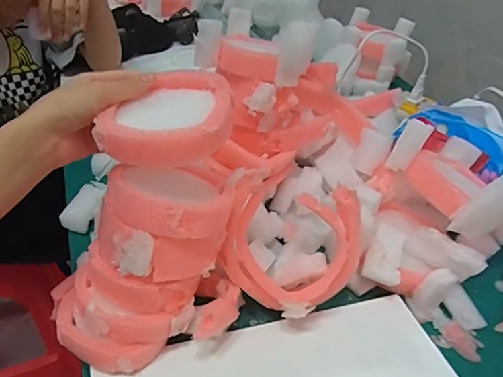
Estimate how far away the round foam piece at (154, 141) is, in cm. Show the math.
Edges: (94, 120), (232, 120)
Actual size ≈ 10.4 cm
Apparent size = 232 - 94 = 138 px
Focal length ≈ 460 px
Depth = focal length * actual size / apparent size = 460 * 10.4 / 138 = 34.7 cm
